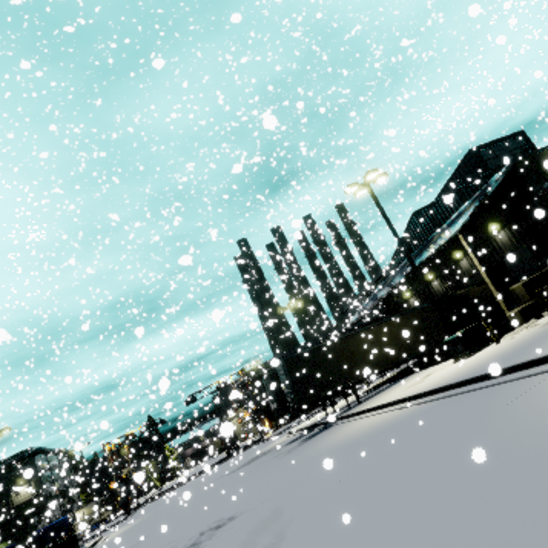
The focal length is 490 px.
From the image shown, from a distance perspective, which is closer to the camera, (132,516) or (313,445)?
(313,445)

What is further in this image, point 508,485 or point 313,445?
point 313,445

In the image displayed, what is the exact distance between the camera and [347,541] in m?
7.29

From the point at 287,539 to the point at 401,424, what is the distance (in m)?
6.78

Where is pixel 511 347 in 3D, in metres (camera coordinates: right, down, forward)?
(7.95, 2.39, 15.94)

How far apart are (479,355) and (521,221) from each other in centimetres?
1265

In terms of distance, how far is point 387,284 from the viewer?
3928cm

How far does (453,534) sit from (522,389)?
6.03 metres

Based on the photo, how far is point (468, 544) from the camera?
16.4 ft

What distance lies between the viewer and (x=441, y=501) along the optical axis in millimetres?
6633

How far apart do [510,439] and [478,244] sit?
90.6 ft

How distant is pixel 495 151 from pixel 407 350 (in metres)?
14.3

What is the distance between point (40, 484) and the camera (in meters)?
85.3

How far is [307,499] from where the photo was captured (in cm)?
1187

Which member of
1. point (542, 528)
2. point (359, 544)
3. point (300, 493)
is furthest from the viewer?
point (300, 493)

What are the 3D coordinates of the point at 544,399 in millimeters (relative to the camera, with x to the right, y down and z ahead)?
(4778, 2176, 8497)

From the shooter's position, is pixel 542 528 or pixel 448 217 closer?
pixel 542 528

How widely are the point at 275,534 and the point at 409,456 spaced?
116 inches

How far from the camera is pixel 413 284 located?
42768 mm

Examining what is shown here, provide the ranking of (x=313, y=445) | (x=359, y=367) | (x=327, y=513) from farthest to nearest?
(x=359, y=367) → (x=313, y=445) → (x=327, y=513)

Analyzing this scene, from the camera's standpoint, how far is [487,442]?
7969 millimetres

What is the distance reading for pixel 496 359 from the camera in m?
15.0

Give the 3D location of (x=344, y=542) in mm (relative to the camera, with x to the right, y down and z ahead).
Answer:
(1040, 3635, 7299)
